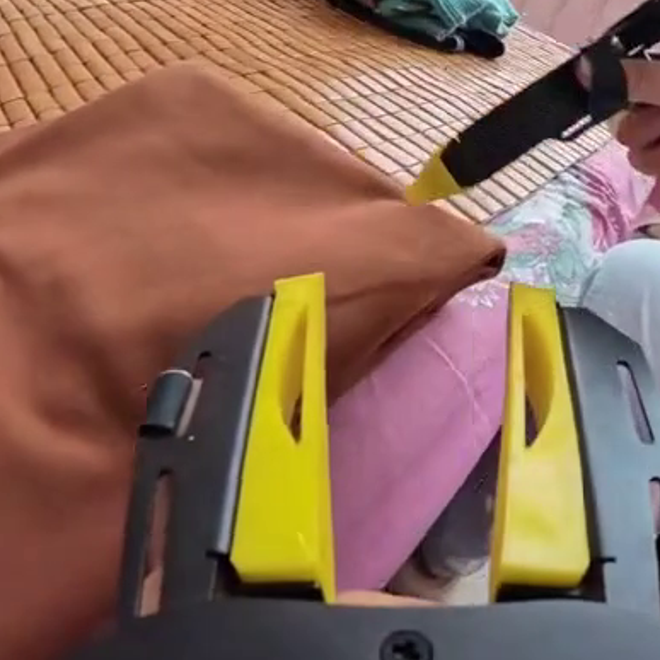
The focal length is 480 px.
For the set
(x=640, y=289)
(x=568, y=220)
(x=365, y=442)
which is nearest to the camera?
(x=365, y=442)

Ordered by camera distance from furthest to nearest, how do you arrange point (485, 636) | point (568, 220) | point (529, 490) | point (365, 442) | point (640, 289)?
1. point (568, 220)
2. point (640, 289)
3. point (365, 442)
4. point (529, 490)
5. point (485, 636)

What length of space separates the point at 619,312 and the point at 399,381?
0.20 meters

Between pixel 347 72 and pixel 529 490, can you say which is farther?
pixel 347 72

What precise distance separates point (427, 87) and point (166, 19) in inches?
13.49

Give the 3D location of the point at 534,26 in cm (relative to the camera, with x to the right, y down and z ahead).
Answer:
(69.2, -107.4, 136.8)

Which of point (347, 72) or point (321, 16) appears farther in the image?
point (321, 16)

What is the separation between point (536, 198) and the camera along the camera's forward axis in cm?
41.1

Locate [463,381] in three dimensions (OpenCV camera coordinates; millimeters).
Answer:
(77, 31, 275)

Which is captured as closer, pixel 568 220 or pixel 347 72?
pixel 568 220

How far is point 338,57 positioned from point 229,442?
1.859ft

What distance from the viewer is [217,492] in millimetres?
76

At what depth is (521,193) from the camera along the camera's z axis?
0.40m

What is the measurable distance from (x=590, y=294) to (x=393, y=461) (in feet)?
0.82

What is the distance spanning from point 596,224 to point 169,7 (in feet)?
1.97

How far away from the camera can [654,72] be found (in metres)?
0.17

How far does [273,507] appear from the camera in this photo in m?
0.07

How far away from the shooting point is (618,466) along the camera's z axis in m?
0.07

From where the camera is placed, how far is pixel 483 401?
11.03 inches

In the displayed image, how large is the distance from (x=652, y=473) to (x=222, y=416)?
0.08m

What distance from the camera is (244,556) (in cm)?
6.8

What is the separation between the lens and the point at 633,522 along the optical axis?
0.06m

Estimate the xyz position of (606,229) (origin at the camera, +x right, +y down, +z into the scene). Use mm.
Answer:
(288, -103, 438)
